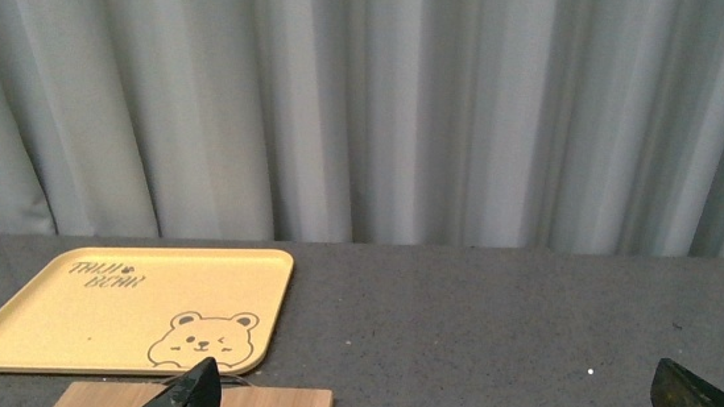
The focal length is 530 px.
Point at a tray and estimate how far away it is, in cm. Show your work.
Pixel: (107, 310)
Edges: (2, 309), (278, 313)
Size in pixels = √((278 - 2)² + (313 - 309)²) = 276 px
Real size ≈ 31.2 cm
Distance = focal length · real size / size in pixels = 530 · 31.2 / 276 = 59.9 cm
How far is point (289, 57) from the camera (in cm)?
61.8
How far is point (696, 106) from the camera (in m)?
0.63
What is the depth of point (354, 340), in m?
0.55
